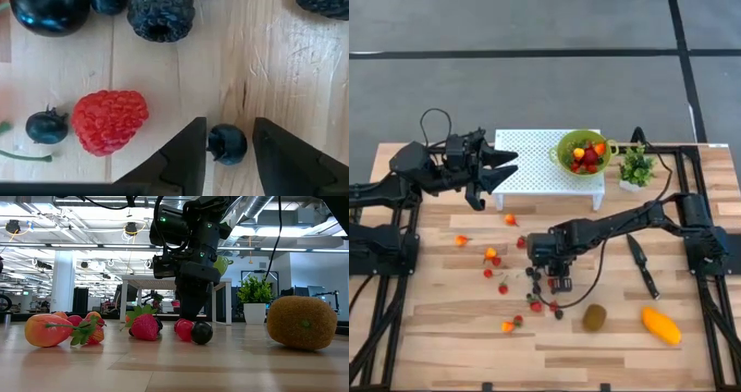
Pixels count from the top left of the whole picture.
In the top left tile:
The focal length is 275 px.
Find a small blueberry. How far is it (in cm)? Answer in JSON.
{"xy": [227, 144], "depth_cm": 9.9}
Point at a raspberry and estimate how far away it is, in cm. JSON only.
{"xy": [108, 122], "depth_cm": 9.3}
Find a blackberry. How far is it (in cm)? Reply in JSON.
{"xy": [159, 3], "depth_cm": 8.6}
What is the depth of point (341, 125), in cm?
10.5
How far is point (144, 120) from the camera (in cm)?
10.3
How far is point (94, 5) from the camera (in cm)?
9.6
